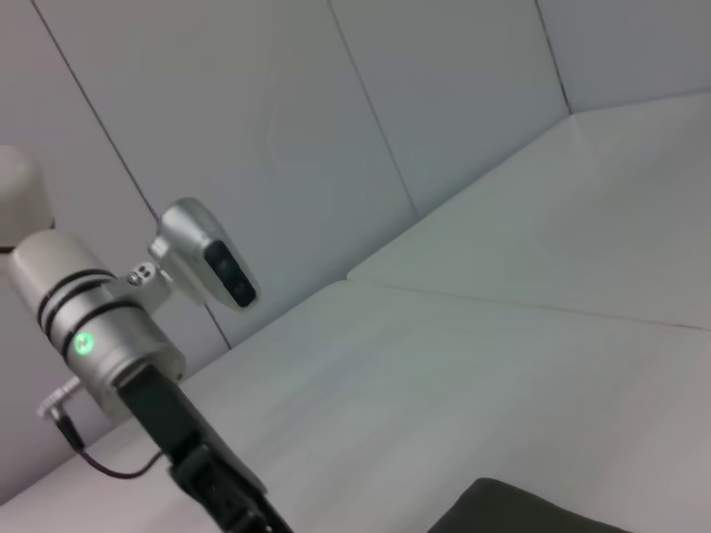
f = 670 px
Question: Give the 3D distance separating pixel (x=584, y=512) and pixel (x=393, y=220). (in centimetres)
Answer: 76.6 cm

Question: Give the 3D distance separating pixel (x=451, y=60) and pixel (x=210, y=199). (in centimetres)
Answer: 51.2 cm

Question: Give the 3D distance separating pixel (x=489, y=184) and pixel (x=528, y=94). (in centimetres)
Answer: 24.2 cm

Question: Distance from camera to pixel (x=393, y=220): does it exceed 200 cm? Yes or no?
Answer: no

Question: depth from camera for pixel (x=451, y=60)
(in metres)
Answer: 1.208 m

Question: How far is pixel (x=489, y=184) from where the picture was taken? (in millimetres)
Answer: 1184 mm

